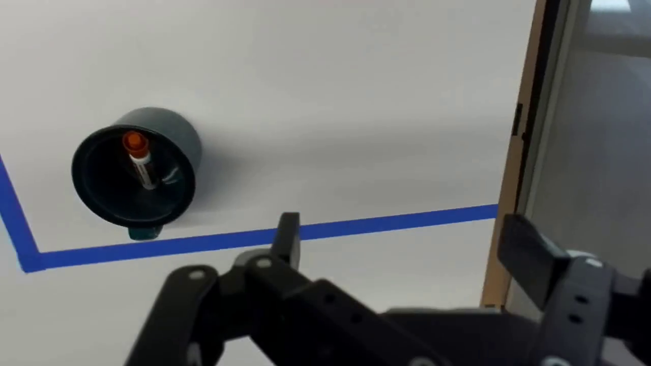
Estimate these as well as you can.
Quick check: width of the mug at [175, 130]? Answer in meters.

0.129

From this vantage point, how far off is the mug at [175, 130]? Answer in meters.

0.366

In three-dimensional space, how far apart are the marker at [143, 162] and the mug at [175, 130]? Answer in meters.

0.045

